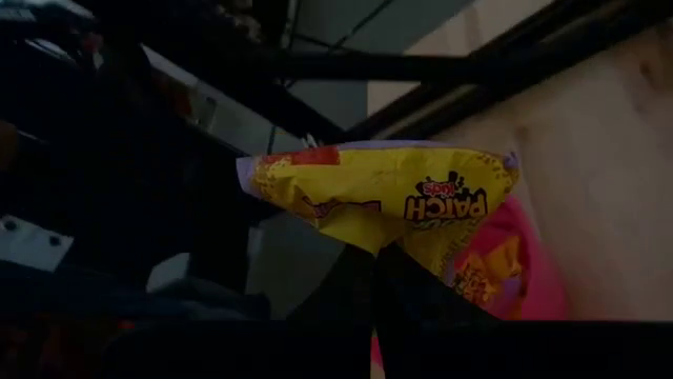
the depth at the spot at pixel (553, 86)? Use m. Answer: 0.34 m
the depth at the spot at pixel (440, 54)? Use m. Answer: 0.48 m
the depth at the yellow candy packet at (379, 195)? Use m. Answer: 0.09 m
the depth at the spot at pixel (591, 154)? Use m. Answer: 0.29 m
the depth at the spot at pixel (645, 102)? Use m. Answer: 0.28 m
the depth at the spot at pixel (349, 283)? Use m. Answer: 0.07 m
